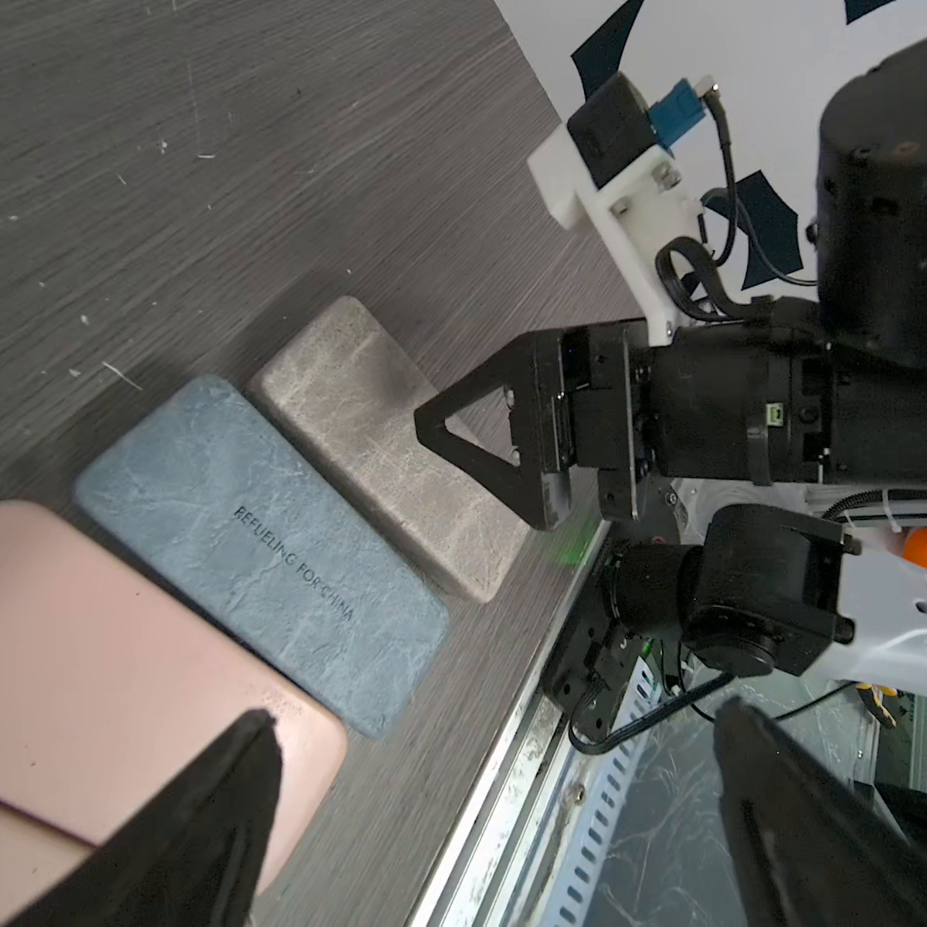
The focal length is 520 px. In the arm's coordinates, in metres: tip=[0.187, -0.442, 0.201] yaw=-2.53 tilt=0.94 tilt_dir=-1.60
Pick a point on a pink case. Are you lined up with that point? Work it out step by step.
Pink case: at (16, 664)
Where the gripper would land if lowered straight down: (254, 654)
Gap right in the image ≈ -0.072 m
Gap up in the image ≈ 0.004 m
Image right, in the arm's axes = (cos(yaw), sin(yaw)) = (cos(-2.53), sin(-2.53)) = (-0.819, -0.574)
Image up, in the arm's axes = (-sin(yaw), cos(yaw)) = (0.574, -0.819)
Move = gap right × image right + gap up × image up = -0.072 × (-0.819, -0.574) + 0.004 × (0.574, -0.819) = (0.061, 0.038) m
New position = tip + move = (0.187, -0.442) + (0.061, 0.038) = (0.248, -0.404) m
Length of the move = √(0.061² + 0.038²) = 0.072 m
Lined up (within 0.02 m)? 0.072 ≥ 0.02, so no
